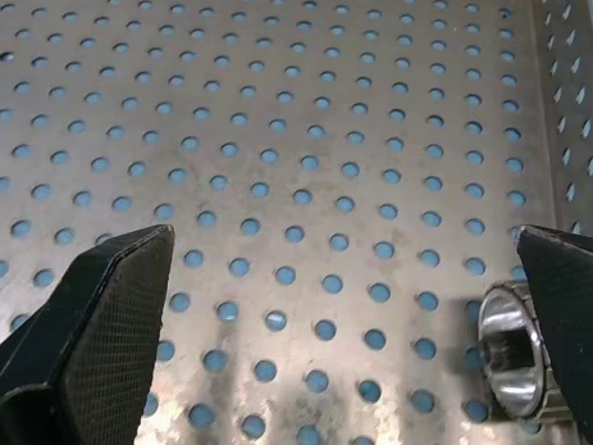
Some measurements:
the spot at <523, 172> distance from viewpoint: 18 cm
depth order the spot at <336, 396> vs the spot at <60, 204> - farther: the spot at <60, 204>
range to the spot at <156, 412>: 14 cm
the spot at <96, 132> depth: 18 cm
range to the spot at <62, 244>: 16 cm
